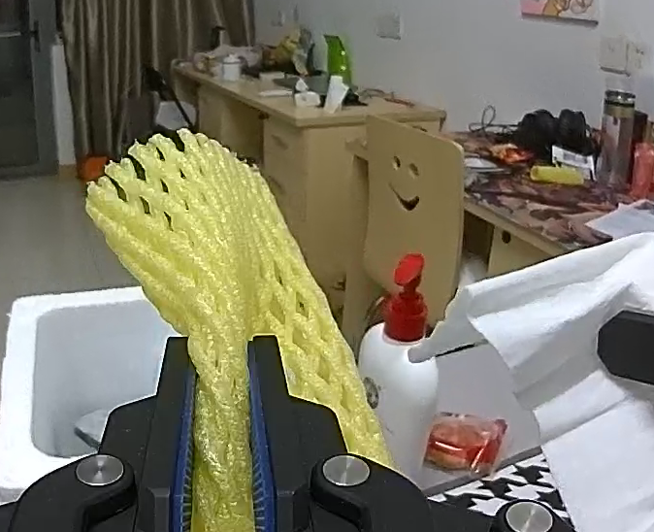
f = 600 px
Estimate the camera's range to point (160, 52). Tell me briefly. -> Its depth is about 341.8 centimetres.
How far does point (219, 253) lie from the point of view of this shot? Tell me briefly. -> Point (219, 253) sits about 12.6 centimetres away.
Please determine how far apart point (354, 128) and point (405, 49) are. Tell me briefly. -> roughly 55.2 centimetres
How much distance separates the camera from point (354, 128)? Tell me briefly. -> It's about 186.8 centimetres away.
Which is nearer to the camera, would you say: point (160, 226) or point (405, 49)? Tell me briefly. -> I'd say point (160, 226).
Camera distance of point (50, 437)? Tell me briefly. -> It's roughly 30.0 centimetres from the lens.
